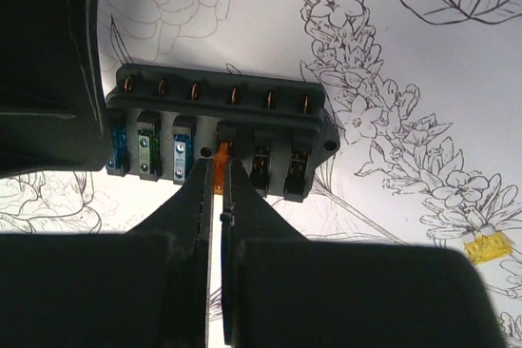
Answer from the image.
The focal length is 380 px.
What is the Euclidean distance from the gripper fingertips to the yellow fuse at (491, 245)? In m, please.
Approximately 0.150 m.
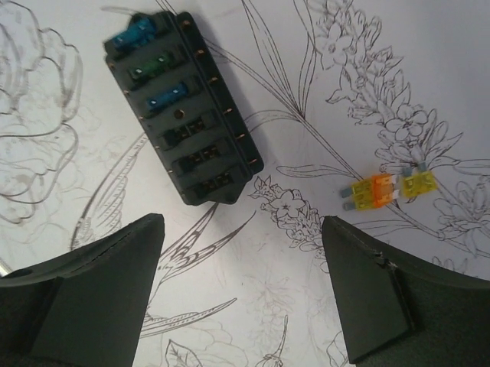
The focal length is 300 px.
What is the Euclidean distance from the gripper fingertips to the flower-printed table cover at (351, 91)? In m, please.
Approximately 0.099 m.
